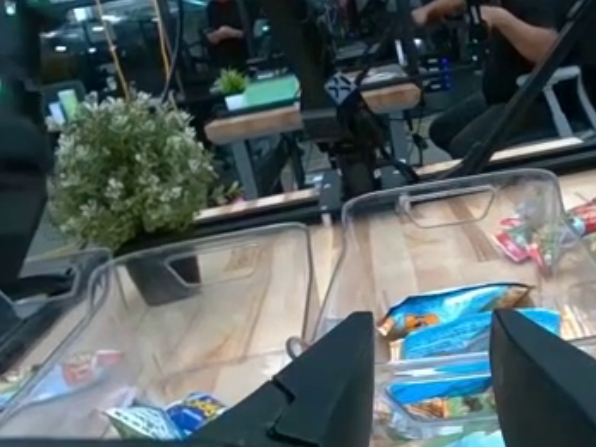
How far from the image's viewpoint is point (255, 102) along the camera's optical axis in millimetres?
2192

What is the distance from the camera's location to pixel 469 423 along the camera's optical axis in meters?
0.290

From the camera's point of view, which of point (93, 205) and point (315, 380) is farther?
point (93, 205)

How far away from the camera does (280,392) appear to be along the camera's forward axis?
72 millimetres

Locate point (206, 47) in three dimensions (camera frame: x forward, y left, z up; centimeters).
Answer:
(338.4, 51.1, 102.2)

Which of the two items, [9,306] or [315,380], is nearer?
[315,380]

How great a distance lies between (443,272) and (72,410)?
333 mm

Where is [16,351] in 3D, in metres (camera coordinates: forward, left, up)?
(0.600, 0.278, -0.129)

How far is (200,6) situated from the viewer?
3.400m

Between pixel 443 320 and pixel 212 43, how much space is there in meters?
3.216

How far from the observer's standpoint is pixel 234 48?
11.043 feet

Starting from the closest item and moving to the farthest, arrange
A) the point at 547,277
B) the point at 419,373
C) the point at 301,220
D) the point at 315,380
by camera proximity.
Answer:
1. the point at 315,380
2. the point at 419,373
3. the point at 547,277
4. the point at 301,220

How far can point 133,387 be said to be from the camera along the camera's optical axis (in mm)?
470

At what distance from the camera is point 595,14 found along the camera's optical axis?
644 millimetres

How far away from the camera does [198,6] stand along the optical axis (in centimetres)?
340.7

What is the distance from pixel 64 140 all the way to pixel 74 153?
0.024 meters

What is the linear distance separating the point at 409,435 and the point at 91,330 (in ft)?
0.826

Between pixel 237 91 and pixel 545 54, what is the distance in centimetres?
169.8

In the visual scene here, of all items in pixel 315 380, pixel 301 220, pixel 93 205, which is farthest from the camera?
pixel 301 220

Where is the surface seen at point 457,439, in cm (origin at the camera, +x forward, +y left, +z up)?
(28.5, -8.5, -11.6)

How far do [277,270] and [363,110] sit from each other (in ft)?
0.748

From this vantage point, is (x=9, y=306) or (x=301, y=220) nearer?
(x=9, y=306)

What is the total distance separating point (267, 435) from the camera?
6.1 cm
